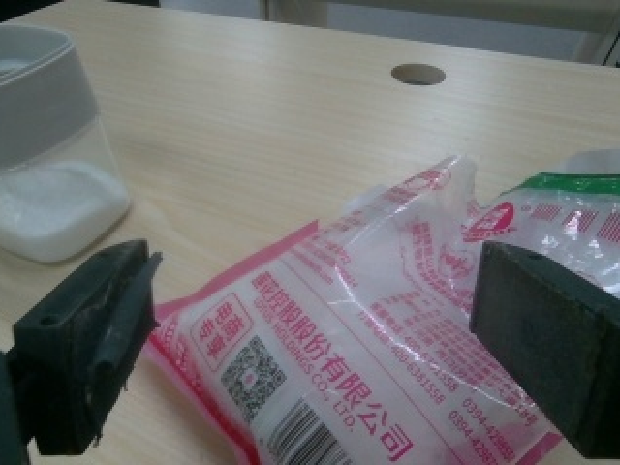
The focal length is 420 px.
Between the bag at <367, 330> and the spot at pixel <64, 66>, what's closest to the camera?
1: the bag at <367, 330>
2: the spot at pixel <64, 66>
1
